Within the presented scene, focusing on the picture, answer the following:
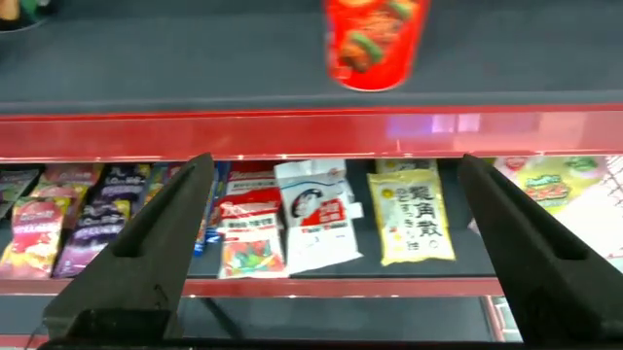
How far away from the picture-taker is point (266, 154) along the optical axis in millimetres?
250

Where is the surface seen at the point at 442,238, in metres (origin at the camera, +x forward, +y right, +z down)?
(0.593, 0.245, 0.114)

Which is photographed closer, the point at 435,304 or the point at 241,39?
the point at 241,39

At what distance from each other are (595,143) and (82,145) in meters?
0.394

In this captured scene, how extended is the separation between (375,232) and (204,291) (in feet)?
1.109

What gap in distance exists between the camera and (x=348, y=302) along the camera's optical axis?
3.034 feet

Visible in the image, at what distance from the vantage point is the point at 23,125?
0.250 m

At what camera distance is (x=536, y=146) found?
0.244 metres

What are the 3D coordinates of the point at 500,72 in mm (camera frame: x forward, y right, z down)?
(245, 146, -81)

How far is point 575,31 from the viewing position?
27.8 cm

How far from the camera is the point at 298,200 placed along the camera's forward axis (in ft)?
2.025

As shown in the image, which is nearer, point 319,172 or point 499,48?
point 499,48

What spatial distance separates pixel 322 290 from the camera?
0.590 meters

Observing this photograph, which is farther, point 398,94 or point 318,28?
point 318,28

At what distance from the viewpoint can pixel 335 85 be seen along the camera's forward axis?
0.250 meters

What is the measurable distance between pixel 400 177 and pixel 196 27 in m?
0.476

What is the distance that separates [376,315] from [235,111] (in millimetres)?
829

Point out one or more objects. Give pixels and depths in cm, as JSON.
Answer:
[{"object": "red can", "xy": [375, 39], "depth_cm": 20.9}, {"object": "lip", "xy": [311, 131], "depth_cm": 24.0}]
